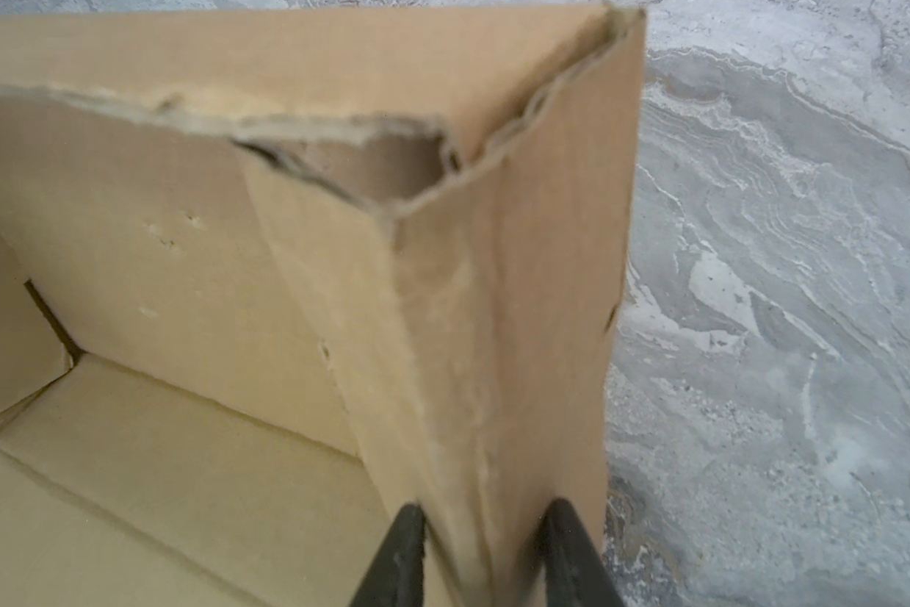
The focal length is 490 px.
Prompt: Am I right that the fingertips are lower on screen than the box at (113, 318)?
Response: yes

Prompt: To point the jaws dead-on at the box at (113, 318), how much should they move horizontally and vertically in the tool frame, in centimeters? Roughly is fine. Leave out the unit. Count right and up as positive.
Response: [-17, -4]

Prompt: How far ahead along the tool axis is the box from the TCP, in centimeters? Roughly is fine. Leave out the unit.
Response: 13

